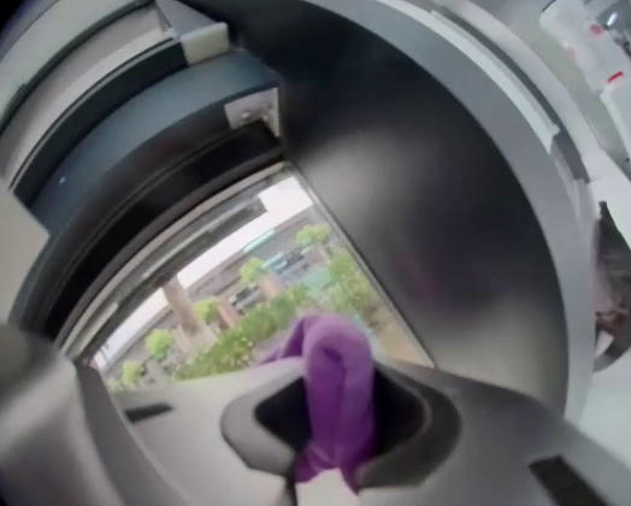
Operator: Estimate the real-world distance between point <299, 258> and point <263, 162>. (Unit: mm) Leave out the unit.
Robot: 85
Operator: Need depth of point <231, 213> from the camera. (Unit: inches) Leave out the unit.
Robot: 6
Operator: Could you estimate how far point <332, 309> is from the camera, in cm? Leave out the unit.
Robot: 14
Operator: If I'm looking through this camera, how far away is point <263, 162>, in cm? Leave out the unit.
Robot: 14
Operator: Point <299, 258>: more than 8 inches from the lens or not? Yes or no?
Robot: no
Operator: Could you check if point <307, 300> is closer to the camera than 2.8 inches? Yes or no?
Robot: no
